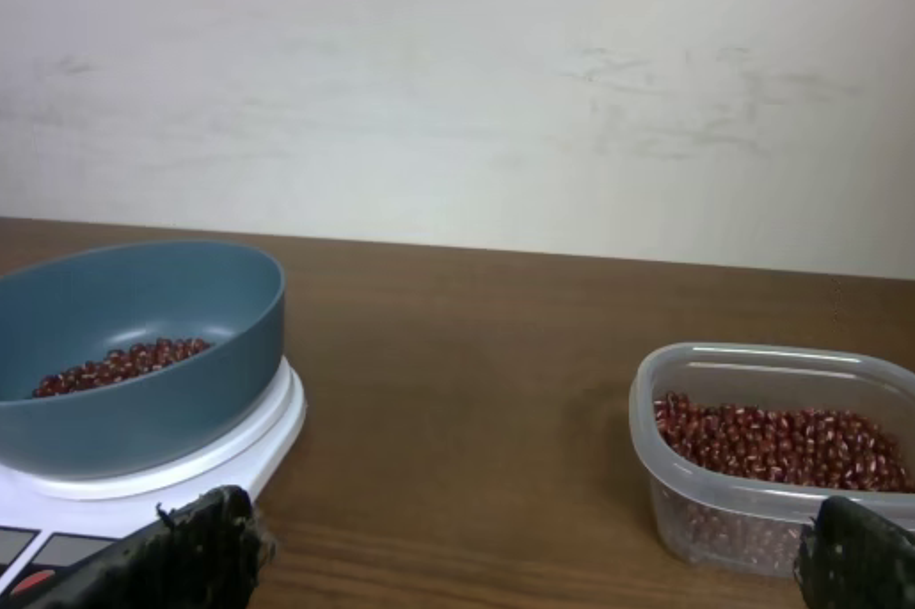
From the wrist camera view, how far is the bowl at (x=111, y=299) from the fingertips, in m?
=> 0.382
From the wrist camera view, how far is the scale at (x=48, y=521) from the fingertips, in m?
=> 0.304
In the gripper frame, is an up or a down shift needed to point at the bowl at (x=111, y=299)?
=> down
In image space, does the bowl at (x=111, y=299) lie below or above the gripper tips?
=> above
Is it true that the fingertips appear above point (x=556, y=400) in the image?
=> no
